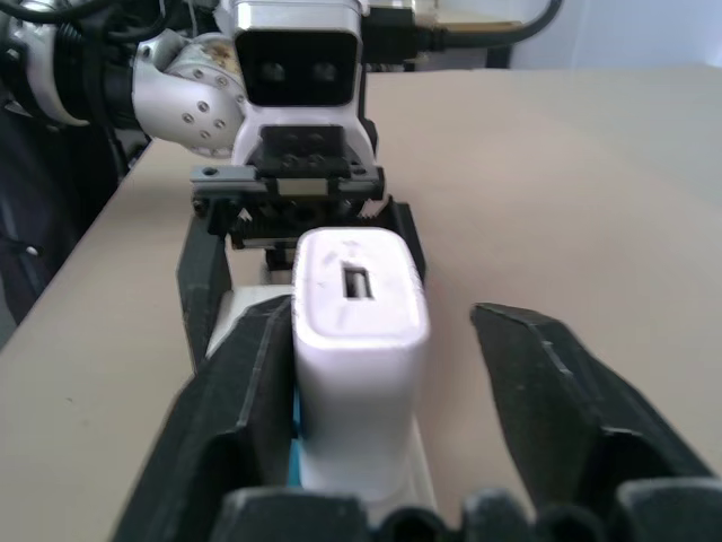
Of the surface at 200,244 and the surface at 489,351, which lies nearer to the camera?
the surface at 489,351
Of the surface at 199,276 and the surface at 86,281, which lies nearer to the camera?
the surface at 199,276
Of the surface at 201,391 and the surface at 190,238, which lies nearer to the camera?
the surface at 201,391
how far away is the surface at 211,193 from the camera in this shot
16.7 cm
Say how far the surface at 211,193 is from the surface at 190,238.
2.0 cm
